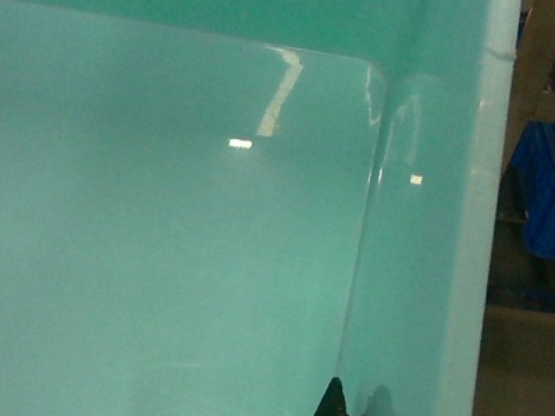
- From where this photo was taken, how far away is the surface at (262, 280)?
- It's roughly 162mm from the lens.
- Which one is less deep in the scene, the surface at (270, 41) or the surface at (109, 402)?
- Closer: the surface at (109, 402)
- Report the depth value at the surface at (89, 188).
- It's roughly 171mm from the lens.
